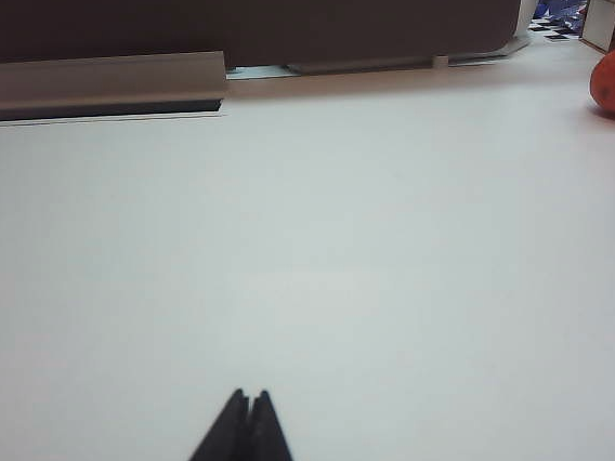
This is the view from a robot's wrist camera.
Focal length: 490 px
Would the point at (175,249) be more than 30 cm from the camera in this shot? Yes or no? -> yes
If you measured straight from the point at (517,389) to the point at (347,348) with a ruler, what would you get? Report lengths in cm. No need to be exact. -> about 9 cm
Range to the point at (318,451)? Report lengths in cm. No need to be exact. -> about 24 cm
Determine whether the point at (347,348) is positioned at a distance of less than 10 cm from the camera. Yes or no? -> no
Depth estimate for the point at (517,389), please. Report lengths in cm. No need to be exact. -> about 27 cm
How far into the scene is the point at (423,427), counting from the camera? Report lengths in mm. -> about 248 mm
